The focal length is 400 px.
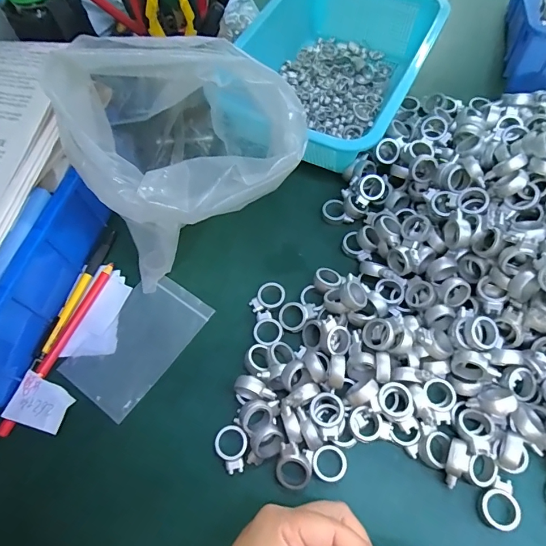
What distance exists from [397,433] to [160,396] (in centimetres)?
19.7

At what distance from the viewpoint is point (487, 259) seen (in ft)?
1.132

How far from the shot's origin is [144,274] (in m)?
0.391

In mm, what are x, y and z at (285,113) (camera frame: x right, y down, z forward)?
(10, -119, 300)

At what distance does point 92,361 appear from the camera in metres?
0.364

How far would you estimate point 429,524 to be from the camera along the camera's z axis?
294mm

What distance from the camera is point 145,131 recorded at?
403 mm

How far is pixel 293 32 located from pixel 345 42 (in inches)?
2.91

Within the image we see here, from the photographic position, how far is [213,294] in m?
0.388

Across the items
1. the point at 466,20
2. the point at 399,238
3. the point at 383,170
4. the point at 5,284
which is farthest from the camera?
the point at 466,20

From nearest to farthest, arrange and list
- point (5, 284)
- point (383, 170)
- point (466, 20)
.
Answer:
point (5, 284) → point (383, 170) → point (466, 20)

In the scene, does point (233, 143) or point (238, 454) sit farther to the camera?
point (233, 143)

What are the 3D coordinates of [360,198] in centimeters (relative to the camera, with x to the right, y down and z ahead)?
(8.9, -7.5, 40.7)

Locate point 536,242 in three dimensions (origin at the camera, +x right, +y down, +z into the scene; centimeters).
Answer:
(20.4, -2.3, 31.0)

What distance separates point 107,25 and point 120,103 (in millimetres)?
210

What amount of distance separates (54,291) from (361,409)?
317mm

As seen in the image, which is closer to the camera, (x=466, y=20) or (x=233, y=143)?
(x=233, y=143)

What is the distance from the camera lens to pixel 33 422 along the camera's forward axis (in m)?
0.335

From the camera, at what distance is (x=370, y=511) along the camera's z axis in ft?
0.992

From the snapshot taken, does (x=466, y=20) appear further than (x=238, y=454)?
Yes

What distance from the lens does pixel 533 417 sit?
11.71 inches

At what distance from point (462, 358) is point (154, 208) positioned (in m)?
0.259

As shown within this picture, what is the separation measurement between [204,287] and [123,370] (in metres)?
0.105
